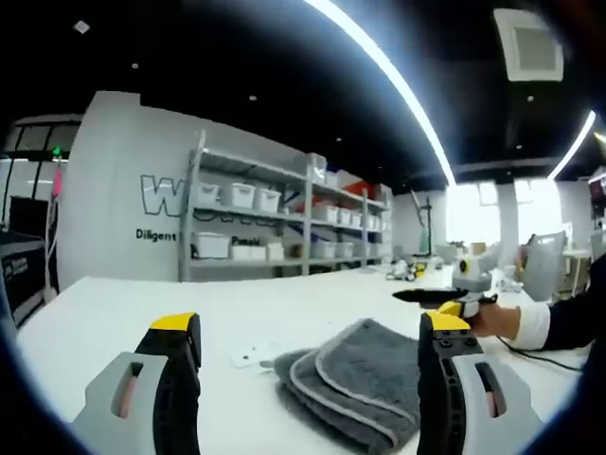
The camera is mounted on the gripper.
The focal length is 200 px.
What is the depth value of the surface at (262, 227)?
2.95 metres
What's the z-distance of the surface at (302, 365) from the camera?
0.20 metres
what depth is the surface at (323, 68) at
1.75 metres
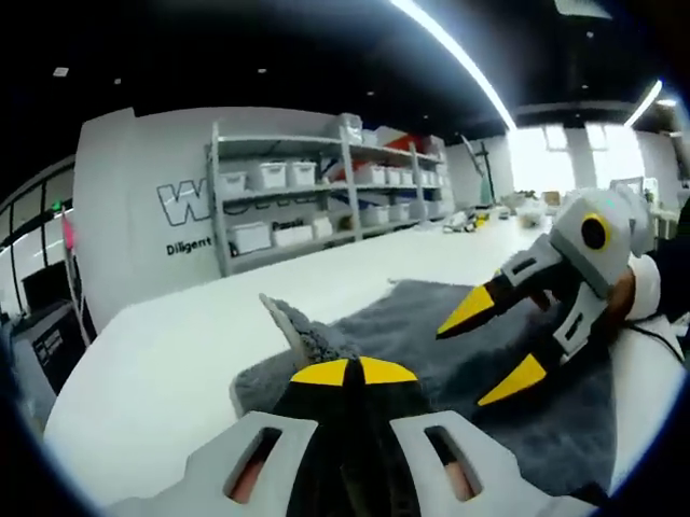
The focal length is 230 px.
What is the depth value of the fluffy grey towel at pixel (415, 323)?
0.26 metres
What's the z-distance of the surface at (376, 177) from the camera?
2.97 metres
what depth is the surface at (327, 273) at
0.66 metres
